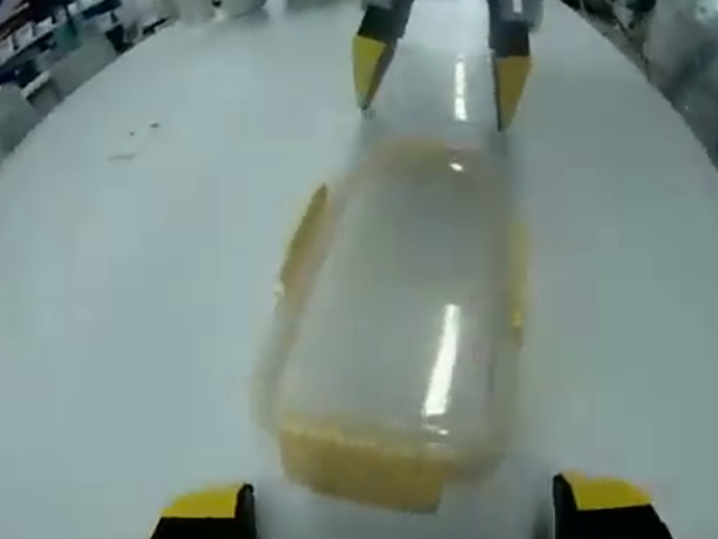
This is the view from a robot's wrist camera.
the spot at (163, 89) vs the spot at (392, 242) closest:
The spot at (392, 242)
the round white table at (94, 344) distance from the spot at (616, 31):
145.5 inches
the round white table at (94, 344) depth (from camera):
7.5 inches
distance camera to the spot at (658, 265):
7.0 inches
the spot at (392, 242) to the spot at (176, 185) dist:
7.4 inches
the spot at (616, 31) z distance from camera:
85.3 inches
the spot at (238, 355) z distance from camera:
6.9 inches
